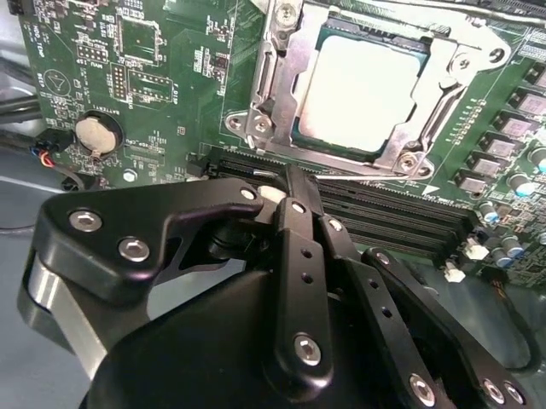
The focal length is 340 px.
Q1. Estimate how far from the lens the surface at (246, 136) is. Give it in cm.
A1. Roughly 16.1 cm.

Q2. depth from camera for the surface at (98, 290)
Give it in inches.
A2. Roughly 2.6 in.

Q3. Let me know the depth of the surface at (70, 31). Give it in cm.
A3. Roughly 14.2 cm.

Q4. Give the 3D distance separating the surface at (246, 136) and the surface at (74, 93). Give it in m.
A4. Roughly 0.085 m.

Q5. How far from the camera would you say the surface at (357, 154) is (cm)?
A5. Roughly 16.0 cm.

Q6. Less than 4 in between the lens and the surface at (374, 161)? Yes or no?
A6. No.

